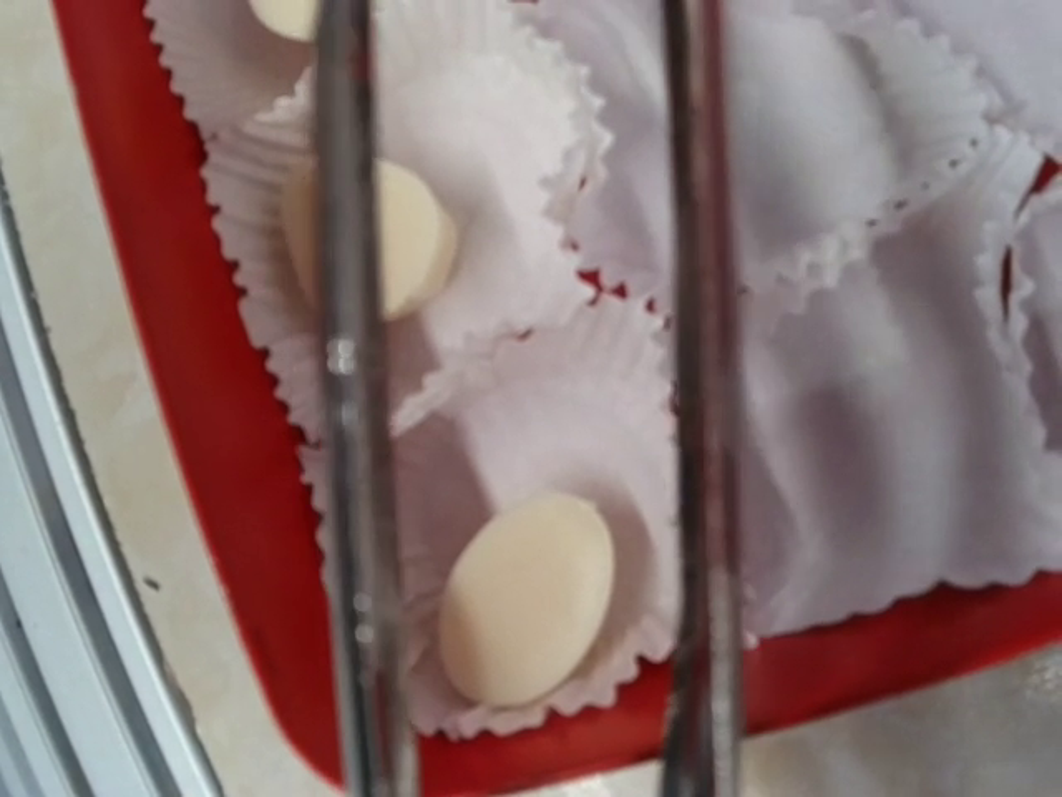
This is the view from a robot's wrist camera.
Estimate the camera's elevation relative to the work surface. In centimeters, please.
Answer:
15.9 centimetres.
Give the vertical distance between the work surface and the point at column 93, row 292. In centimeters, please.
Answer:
0.0 centimetres.
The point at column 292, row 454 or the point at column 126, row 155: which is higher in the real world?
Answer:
The point at column 126, row 155.
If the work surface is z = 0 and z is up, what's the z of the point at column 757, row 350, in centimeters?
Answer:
2.2 centimetres.
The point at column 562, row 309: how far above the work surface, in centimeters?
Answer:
2.3 centimetres.
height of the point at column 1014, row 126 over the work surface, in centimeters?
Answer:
2.9 centimetres.
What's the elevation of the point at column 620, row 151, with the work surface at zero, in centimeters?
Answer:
2.0 centimetres.
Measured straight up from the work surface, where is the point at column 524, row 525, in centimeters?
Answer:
1.8 centimetres.
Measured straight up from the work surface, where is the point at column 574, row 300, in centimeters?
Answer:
2.4 centimetres.
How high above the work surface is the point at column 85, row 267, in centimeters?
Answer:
0.0 centimetres.
